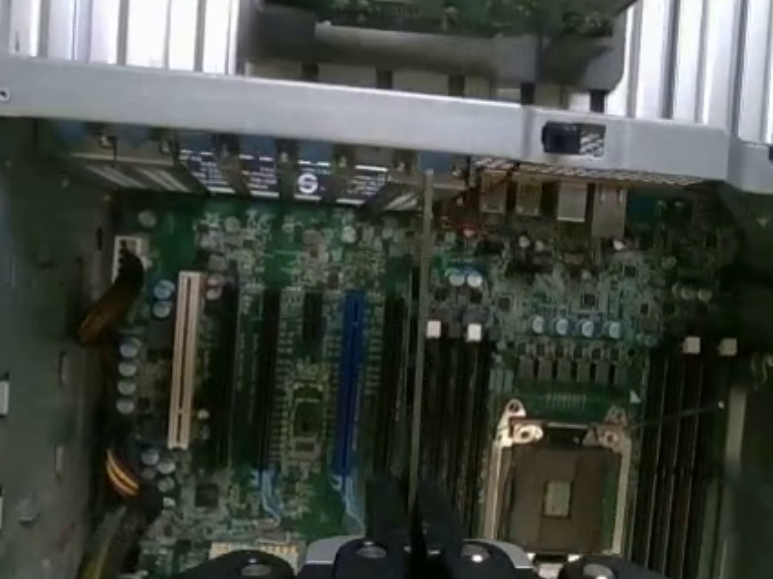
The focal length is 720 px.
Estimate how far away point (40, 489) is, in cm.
28.2
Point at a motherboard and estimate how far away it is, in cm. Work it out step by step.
Pixel: (280, 333)
Edge pixels: (112, 389), (648, 356)
Span in pixels = √((648 − 112)² + (389 − 356)²) = 537 px
Physical span ≈ 27.8 cm
Depth = focal length × physical span ÷ span in pixels = 720 × 27.8 ÷ 537 = 37.3 cm
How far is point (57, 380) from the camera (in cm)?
29.3
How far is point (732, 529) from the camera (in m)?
0.383
